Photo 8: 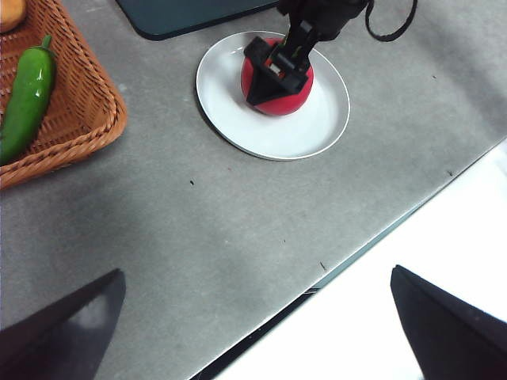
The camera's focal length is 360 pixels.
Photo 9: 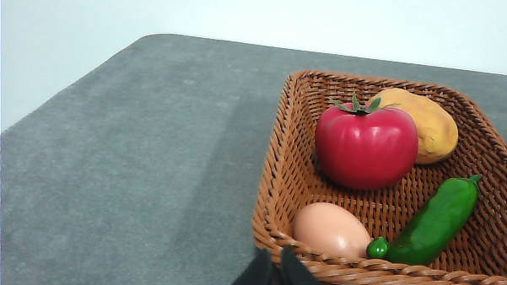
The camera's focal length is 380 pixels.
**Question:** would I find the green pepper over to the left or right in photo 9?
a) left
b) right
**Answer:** b) right

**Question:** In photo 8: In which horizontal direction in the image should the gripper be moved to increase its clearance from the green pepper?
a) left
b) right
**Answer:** b) right

